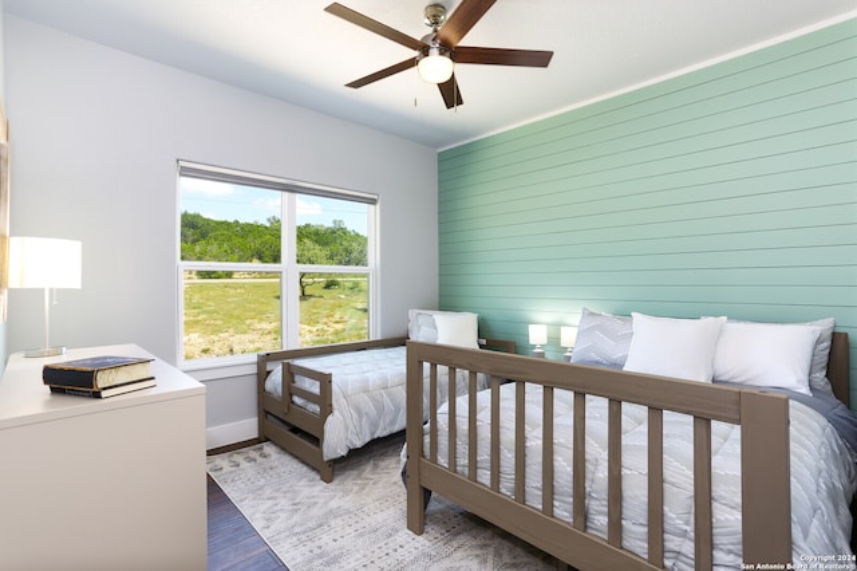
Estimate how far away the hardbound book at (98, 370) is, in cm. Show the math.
Endpoints: (42, 379), (150, 367)
Actual size ~ 31.2 cm
Size in the image = sqrt((150 - 42)**2 + (379 - 367)**2) = 109 px
Focal length ~ 410 px
Distance from the camera = focal length * actual size / size in the image = 410 * 31.2 / 109 = 117.4 cm
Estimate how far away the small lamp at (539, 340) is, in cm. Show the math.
Endpoints: (537, 323), (537, 356)
Actual size ~ 27.2 cm
Size in the image = 356 - 323 = 33 px
Distance from the camera = focal length * actual size / size in the image = 410 * 27.2 / 33 = 337.9 cm
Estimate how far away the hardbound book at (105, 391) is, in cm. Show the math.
Endpoints: (52, 392), (155, 382)
Actual size ~ 29.7 cm
Size in the image = sqrt((155 - 52)**2 + (392 - 382)**2) = 103 px
Distance from the camera = focal length * actual size / size in the image = 410 * 29.7 / 103 = 118.2 cm
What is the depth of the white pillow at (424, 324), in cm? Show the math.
Endpoints: (423, 310), (423, 341)
Actual size ~ 29.2 cm
Size in the image = 341 - 310 = 31 px
Distance from the camera = focal length * actual size / size in the image = 410 * 29.2 / 31 = 386.2 cm
